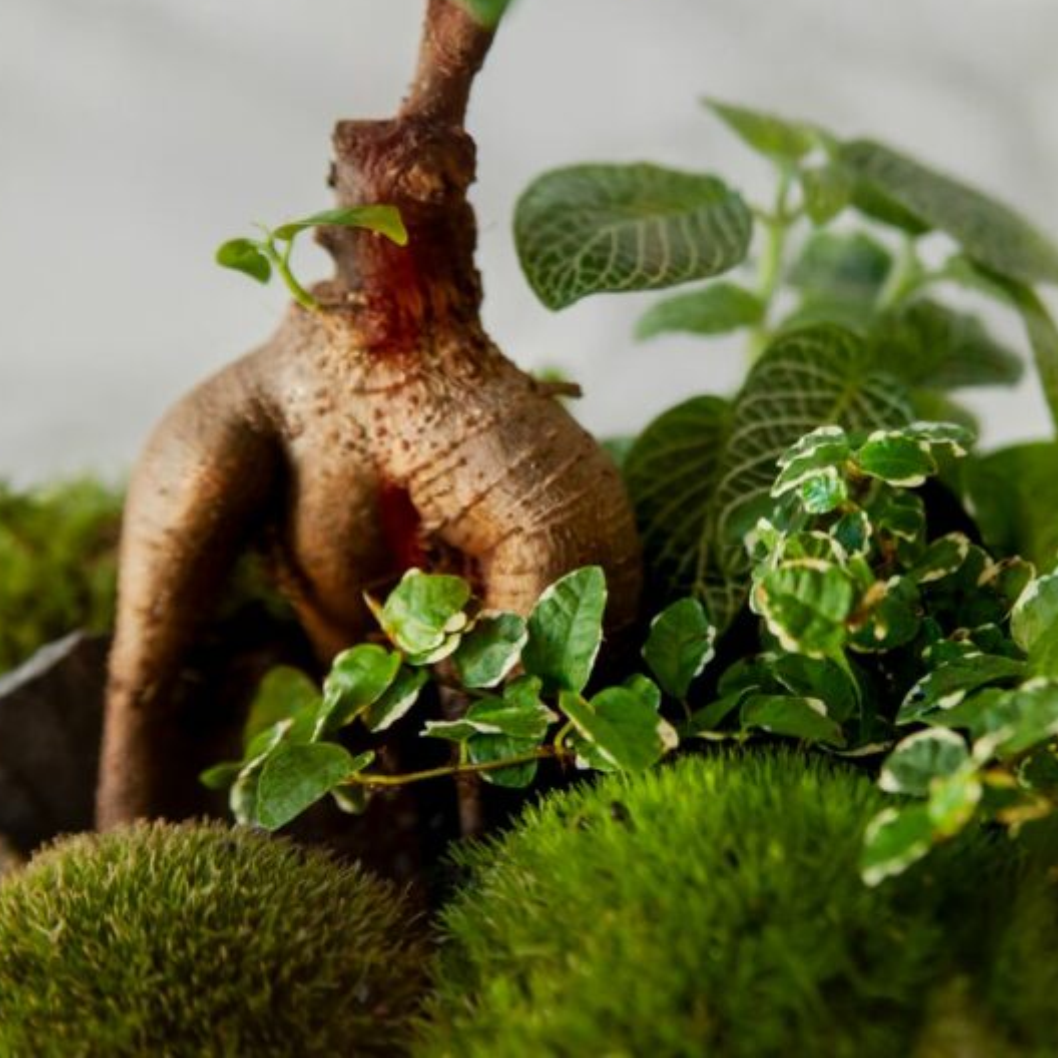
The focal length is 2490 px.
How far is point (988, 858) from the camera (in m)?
0.306
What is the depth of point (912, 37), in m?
0.417
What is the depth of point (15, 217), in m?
0.433
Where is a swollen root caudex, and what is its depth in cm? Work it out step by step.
Pixel: (357, 441)
Endpoints: (117, 822), (485, 35)
Size in the image = √((485 - 117)² + (822 - 35)²) = 869 px
Actual size ≈ 12.7 cm
Depth = focal length · actual size / size in the image = 2490 · 12.7 / 869 = 36.4 cm
